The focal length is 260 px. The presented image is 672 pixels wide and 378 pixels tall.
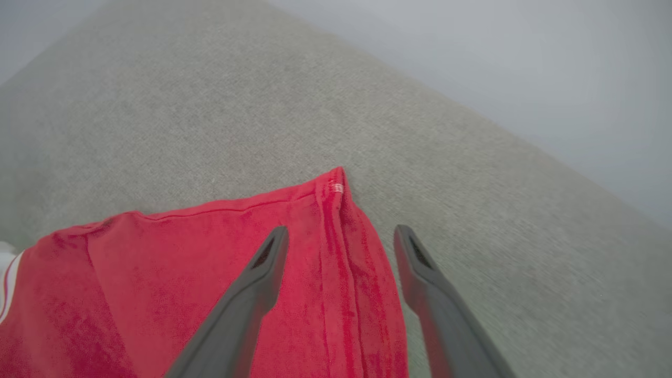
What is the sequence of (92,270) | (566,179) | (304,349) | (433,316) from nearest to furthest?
(433,316)
(304,349)
(92,270)
(566,179)

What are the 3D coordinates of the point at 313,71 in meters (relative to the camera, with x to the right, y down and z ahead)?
(-0.021, -0.122, 0.271)

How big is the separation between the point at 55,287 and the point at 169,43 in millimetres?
274

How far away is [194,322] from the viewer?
0.170 m

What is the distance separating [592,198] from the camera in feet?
0.692

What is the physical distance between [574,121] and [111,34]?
1.947 feet

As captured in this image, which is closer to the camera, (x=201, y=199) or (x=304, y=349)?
(x=304, y=349)

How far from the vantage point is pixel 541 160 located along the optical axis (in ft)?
0.755

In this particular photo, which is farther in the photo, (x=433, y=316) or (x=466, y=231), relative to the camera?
(x=466, y=231)

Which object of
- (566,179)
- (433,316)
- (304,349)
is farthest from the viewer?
(566,179)

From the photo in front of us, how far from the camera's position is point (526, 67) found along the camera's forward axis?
29.5 cm

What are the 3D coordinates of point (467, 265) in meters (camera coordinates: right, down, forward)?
(0.093, 0.054, 0.180)

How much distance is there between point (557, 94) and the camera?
295mm

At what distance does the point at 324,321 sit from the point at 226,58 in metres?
0.278

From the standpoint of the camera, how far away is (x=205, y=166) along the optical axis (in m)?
0.221

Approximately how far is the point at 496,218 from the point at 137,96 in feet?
1.164

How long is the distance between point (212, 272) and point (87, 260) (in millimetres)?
102

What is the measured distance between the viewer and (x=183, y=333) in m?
0.168

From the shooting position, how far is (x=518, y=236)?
0.623ft

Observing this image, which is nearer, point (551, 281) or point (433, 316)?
point (433, 316)

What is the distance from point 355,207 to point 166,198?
15.5 cm

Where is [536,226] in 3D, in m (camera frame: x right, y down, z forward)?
(0.154, 0.029, 0.194)

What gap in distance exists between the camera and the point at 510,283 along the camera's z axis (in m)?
0.175
